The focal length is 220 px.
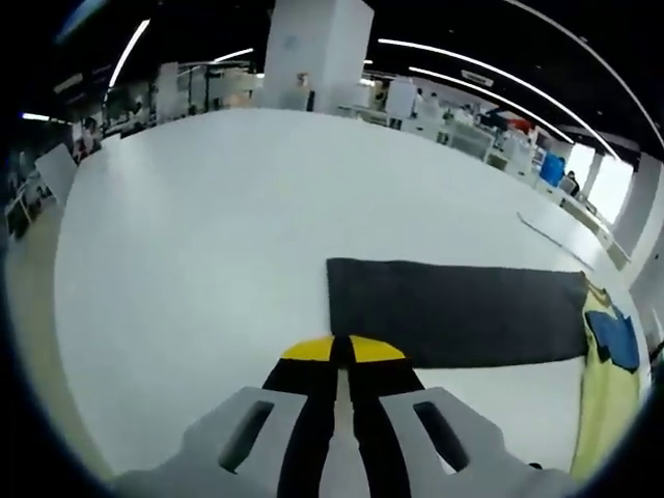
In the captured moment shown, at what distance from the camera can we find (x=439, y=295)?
0.546ft

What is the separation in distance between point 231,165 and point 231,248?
0.22 metres

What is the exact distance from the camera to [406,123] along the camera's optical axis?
1.97 m

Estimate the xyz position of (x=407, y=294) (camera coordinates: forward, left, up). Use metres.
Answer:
(0.164, -0.051, -0.039)

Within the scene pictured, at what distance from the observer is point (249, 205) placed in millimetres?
230

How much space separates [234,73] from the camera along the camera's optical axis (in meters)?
3.16

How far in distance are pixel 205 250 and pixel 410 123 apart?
7.627 ft

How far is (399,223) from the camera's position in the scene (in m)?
0.24

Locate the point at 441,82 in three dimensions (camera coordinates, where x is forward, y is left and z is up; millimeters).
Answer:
(4629, -2894, 4694)

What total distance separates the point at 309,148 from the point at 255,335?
0.41 metres

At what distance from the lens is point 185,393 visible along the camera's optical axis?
7.8 centimetres

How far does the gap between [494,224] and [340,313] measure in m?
0.30

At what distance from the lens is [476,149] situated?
1.73 metres

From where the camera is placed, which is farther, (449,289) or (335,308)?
(449,289)

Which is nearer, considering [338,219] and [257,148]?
[338,219]

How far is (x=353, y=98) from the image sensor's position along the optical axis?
2129mm

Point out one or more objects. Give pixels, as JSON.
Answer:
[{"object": "window", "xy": [610, 188]}]

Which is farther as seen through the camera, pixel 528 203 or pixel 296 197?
pixel 528 203
